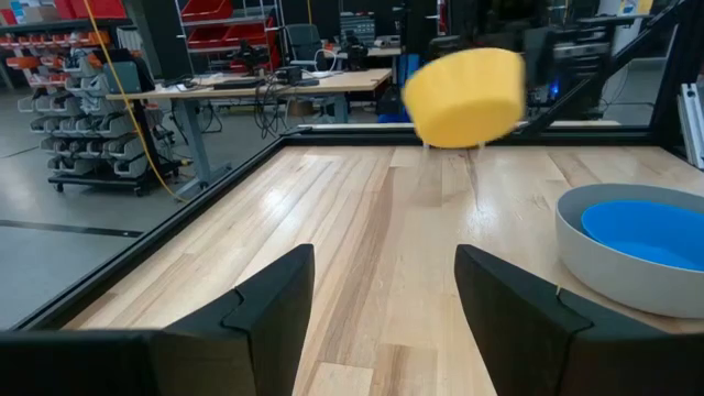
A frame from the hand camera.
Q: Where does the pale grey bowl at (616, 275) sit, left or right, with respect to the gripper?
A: For the pale grey bowl at (616, 275), it's right.
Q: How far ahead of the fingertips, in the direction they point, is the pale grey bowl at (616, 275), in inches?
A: 6 in.
